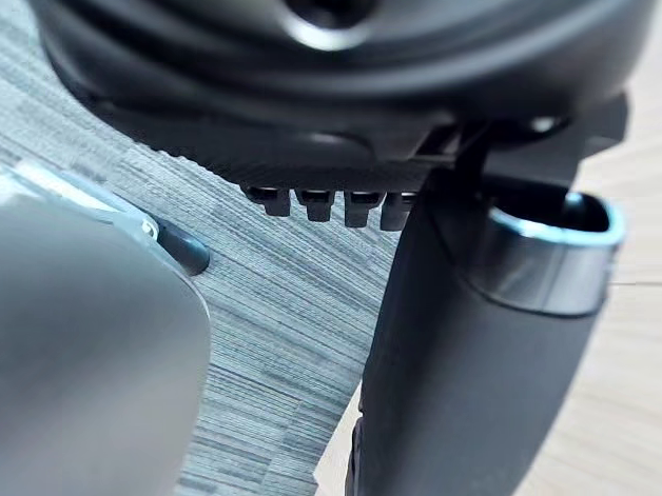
Which is nearer in depth, the surface at column 30, row 380 or the surface at column 61, row 20? Format: JSON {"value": "surface at column 61, row 20"}
When you look at this photo, can you tell me which of the two, the surface at column 111, row 145 or the surface at column 17, row 452, is positioned farther away from the camera that took it? Format: JSON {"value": "surface at column 111, row 145"}
Depth to the surface at column 206, row 210, please. Use inches. Format: JSON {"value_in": 22.7}
Is it the case that the surface at column 260, row 248 lies farther from the camera than the surface at column 575, row 458? Format: JSON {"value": true}
